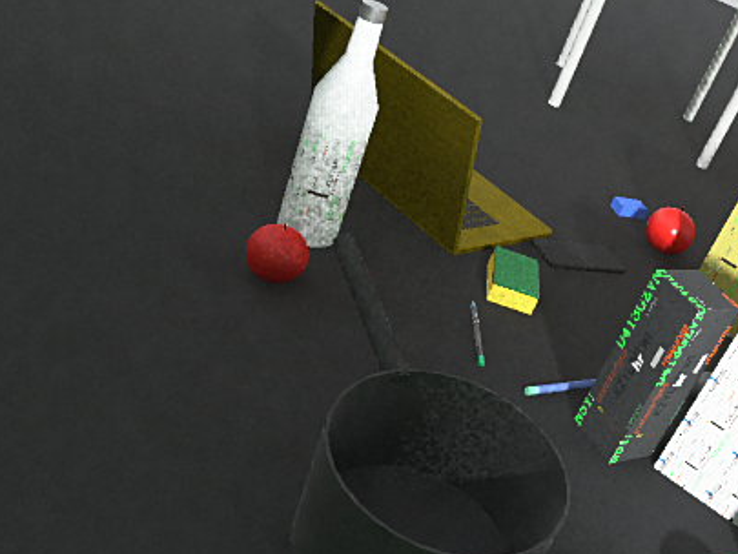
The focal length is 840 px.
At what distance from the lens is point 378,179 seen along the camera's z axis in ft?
4.059

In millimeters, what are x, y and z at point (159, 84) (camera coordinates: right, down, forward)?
(-307, -289, 1333)

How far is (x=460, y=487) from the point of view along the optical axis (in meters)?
0.777

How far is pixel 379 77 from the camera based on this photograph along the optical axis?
1.142m

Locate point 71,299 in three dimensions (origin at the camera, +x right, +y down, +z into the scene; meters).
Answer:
(-0.278, 0.022, 0.864)

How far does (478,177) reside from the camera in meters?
1.383

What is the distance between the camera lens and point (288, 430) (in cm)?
79.1

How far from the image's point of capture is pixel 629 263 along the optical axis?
1.313 meters

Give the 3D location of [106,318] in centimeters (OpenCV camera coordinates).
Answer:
(-24.4, 3.9, 85.5)

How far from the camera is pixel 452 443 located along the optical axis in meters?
0.763

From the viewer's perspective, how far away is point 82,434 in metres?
0.727

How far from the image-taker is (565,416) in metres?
0.924
